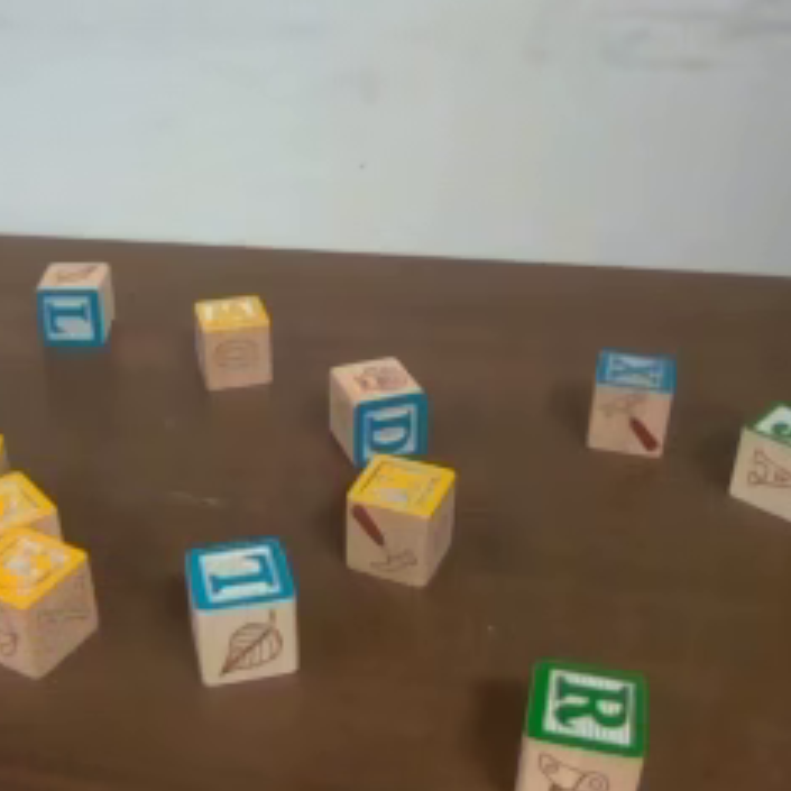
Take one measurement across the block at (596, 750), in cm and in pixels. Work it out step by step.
Actual size ≈ 3.0 cm
Edges: (522, 739), (642, 757)
Size in the image = √((642 − 522)² + (757 − 739)²) = 121 px
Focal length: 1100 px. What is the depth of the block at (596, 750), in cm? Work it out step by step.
Distance from the camera = focal length × actual size / size in the image = 1100 × 3.0 / 121 = 27.3 cm
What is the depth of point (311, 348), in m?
0.546
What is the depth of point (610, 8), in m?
0.563
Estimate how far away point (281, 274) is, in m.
0.622
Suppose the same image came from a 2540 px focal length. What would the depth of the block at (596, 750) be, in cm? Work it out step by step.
Distance from the camera = focal length × actual size / size in the image = 2540 × 3.0 / 121 = 63.0 cm
